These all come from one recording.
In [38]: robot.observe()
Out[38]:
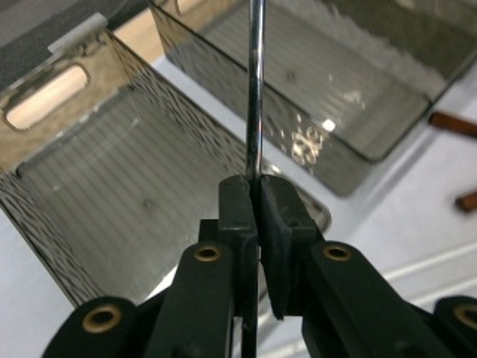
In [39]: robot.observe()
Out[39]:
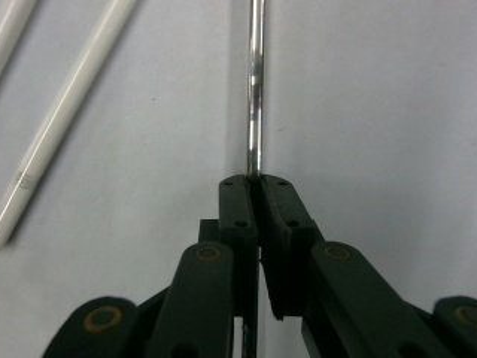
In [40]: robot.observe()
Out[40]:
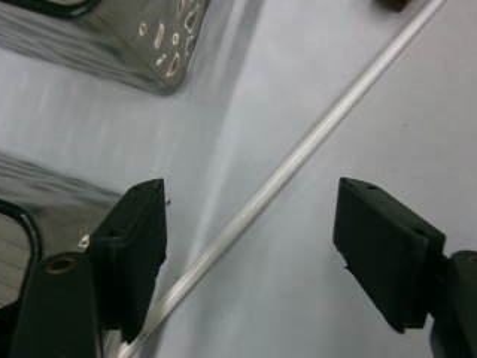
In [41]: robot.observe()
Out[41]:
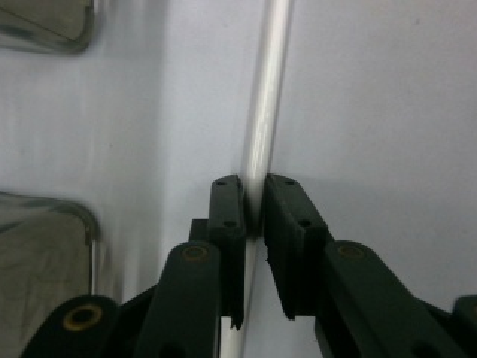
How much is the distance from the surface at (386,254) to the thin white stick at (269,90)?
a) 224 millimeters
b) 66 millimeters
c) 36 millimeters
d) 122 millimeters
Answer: b)
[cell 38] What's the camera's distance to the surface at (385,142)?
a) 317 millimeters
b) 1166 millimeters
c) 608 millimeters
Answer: a)
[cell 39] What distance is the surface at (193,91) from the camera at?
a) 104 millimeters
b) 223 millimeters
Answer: a)
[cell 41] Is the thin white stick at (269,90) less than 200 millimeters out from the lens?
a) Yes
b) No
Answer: a)
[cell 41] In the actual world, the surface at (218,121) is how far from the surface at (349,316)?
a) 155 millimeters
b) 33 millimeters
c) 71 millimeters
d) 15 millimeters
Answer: c)
